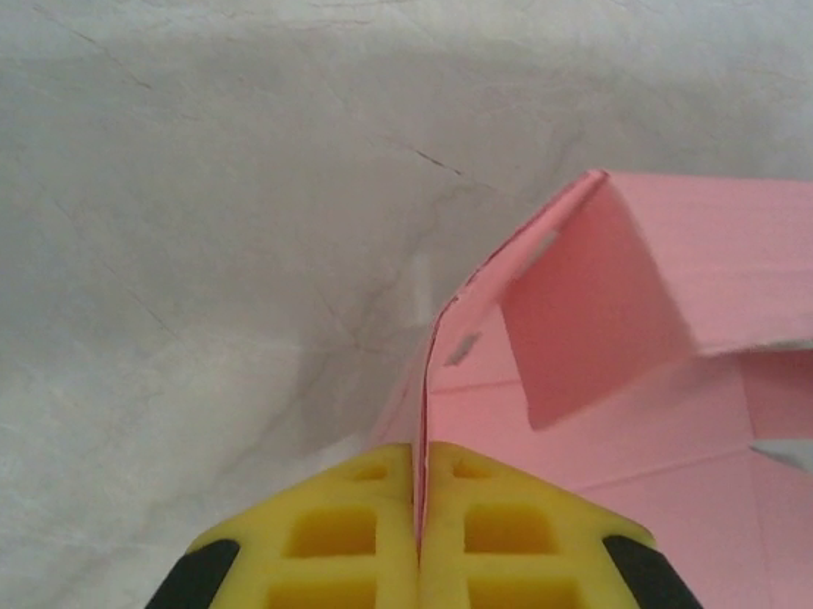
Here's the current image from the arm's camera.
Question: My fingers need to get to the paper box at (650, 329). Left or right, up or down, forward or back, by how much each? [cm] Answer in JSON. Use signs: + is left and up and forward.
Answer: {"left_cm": -4, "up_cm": 2, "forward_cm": 2}

